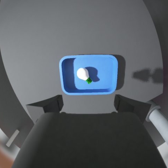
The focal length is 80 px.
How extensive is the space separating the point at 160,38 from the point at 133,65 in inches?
50.91

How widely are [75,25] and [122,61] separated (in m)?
0.165

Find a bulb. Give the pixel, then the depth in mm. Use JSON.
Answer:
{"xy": [84, 75], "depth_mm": 195}

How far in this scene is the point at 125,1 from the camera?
138 millimetres

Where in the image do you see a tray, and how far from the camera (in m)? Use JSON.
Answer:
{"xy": [97, 72], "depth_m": 0.220}

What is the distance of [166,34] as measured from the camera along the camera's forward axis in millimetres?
662

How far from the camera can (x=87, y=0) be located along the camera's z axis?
5.90 inches

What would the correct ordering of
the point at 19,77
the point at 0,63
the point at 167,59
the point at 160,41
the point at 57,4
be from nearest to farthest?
the point at 57,4 < the point at 19,77 < the point at 160,41 < the point at 167,59 < the point at 0,63

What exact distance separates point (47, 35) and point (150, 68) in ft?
1.116

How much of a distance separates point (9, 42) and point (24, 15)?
11.8 centimetres

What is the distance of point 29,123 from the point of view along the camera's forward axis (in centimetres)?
138.6

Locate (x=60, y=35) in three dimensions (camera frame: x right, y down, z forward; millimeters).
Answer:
(-66, -132, 193)

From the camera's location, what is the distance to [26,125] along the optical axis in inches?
56.51

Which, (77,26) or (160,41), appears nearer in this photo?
(77,26)

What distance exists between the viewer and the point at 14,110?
1305 millimetres

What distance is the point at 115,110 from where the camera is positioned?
0.263 meters

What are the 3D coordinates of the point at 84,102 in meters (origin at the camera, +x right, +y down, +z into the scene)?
(0.000, 0.058, 0.256)

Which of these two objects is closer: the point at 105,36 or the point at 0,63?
the point at 105,36

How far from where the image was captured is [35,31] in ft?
0.614
